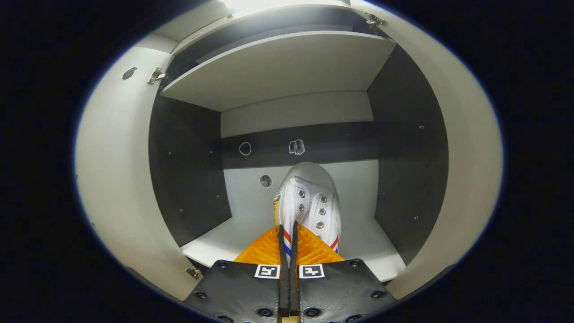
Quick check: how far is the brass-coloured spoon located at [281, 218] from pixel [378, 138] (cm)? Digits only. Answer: not in the image
Which is closest to the camera between pixel [271, 242] and pixel [366, 143]? Answer: pixel [271, 242]
Which is farther from the spot the photo was taken from, the held shoe or pixel [268, 220]? Answer: pixel [268, 220]
